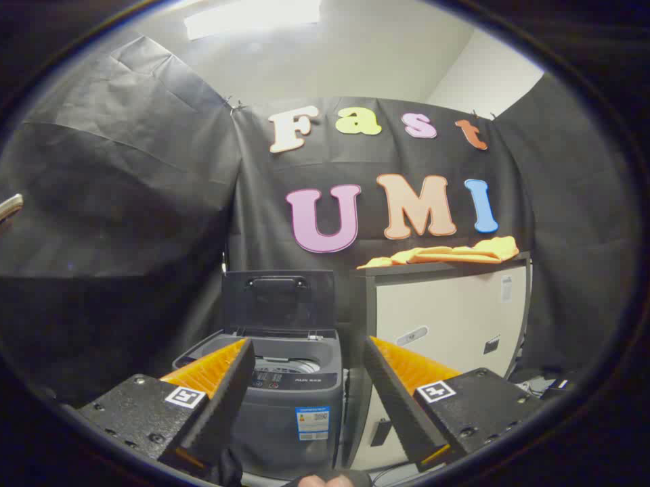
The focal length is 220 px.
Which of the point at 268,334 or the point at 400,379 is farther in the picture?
the point at 268,334

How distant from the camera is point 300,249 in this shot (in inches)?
34.57

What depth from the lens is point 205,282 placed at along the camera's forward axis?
0.695 m

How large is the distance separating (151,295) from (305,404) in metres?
0.501

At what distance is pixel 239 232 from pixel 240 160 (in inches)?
15.31

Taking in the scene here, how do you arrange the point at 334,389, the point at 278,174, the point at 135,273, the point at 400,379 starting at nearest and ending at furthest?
the point at 400,379 → the point at 334,389 → the point at 135,273 → the point at 278,174

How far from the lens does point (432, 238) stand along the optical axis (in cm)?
83.6

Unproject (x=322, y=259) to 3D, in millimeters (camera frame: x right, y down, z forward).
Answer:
(-9, 71, 865)

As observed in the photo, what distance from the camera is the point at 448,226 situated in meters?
0.831

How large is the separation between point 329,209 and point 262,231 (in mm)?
294

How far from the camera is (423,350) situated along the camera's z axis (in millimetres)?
307

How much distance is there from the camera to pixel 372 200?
880 mm

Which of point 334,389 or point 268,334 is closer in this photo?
point 334,389

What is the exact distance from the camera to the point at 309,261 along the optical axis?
2.844 feet

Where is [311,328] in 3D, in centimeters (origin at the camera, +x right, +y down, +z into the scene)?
(-3.6, 28.5, 60.5)

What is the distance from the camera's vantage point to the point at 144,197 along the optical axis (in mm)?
427

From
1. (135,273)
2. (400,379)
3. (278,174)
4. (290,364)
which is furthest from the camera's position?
(278,174)

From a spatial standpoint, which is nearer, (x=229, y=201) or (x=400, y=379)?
(x=400, y=379)

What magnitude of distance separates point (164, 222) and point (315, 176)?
2.074ft

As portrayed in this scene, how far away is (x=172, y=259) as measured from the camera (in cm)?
53.9

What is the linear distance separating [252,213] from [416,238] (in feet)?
2.239

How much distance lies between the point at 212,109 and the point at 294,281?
3.017 feet

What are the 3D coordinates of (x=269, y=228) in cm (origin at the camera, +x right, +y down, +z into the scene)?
(-22.9, -7.3, 89.2)
